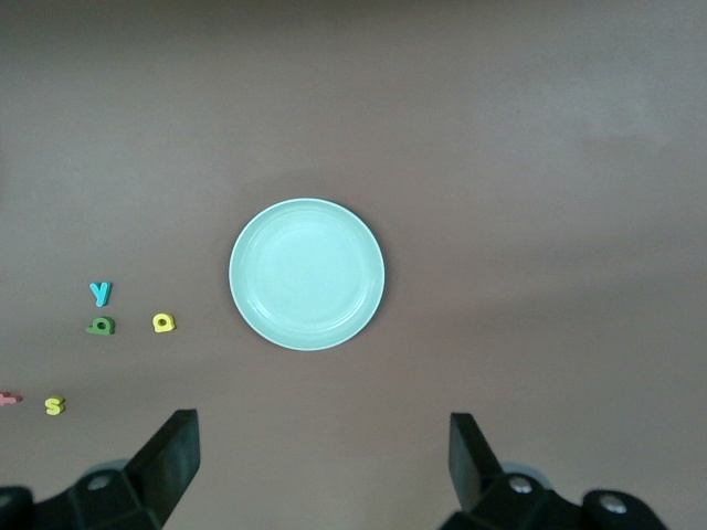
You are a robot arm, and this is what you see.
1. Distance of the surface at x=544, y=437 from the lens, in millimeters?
617 millimeters or so.
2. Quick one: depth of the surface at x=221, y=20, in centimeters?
That's 51.7 centimeters.
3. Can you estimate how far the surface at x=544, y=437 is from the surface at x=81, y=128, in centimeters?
~75.7 centimeters
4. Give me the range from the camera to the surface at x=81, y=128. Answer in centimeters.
53.5 centimeters from the camera.
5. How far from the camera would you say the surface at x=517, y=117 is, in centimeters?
Estimated at 54.2 centimeters.
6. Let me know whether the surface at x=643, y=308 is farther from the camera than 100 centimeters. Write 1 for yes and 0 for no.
0
